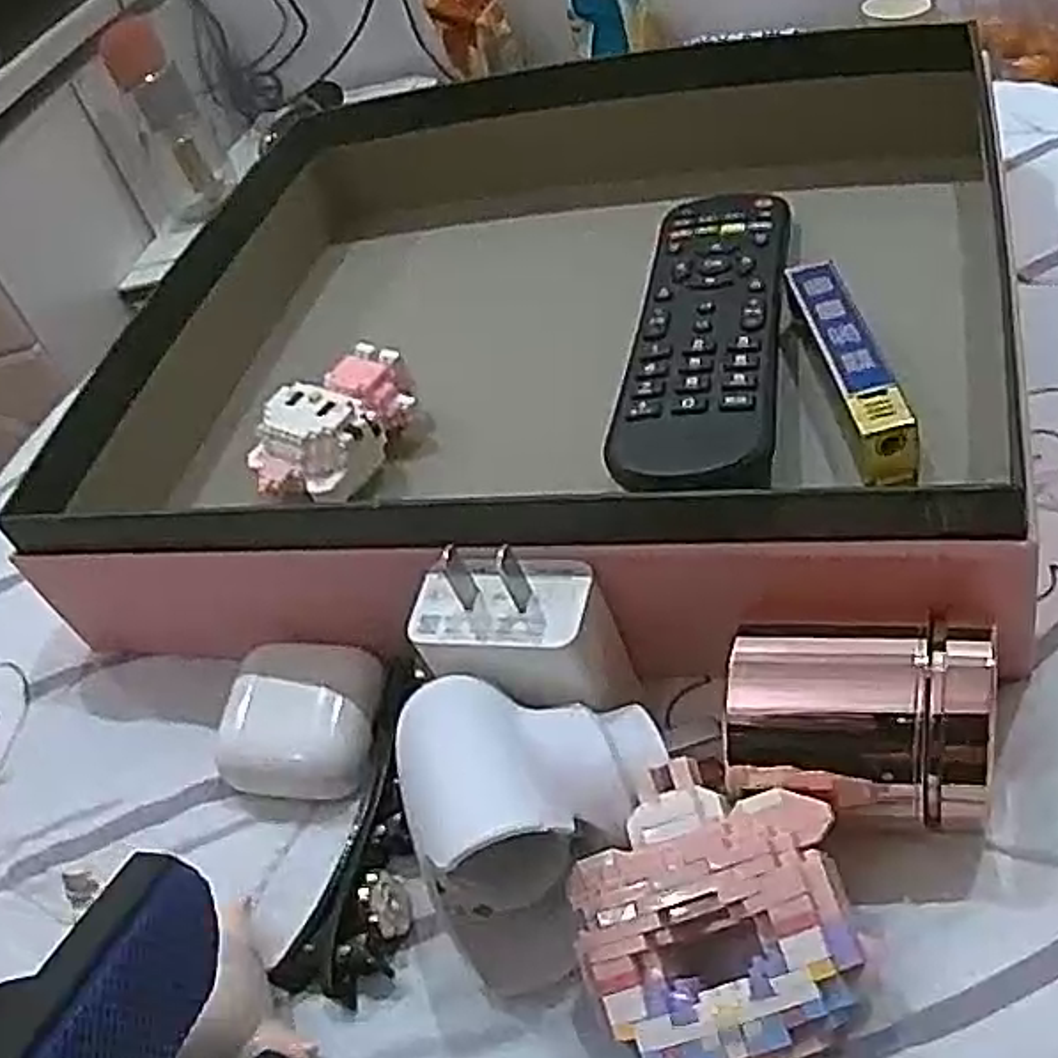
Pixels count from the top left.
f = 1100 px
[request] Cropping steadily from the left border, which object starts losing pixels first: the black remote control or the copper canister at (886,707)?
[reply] The black remote control
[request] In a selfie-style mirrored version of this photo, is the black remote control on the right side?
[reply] No
